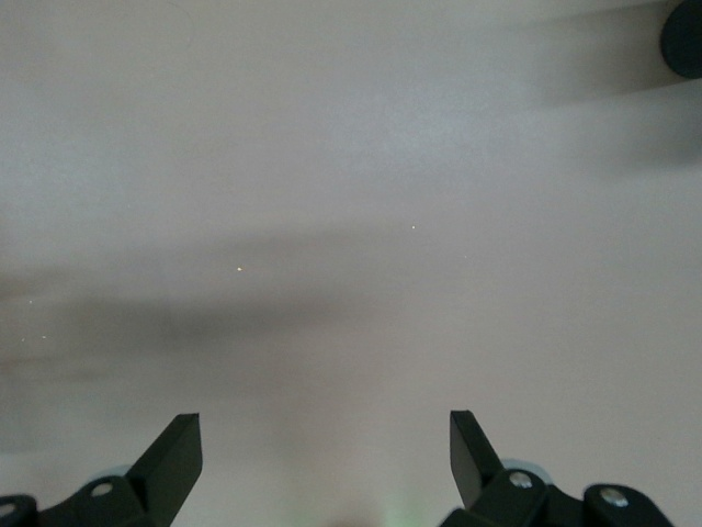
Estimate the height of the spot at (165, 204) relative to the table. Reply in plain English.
Its height is 0.0 inches.

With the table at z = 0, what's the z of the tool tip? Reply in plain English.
The tips are 16.6 inches up.

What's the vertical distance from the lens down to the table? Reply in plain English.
The camera is at 22.4 inches.

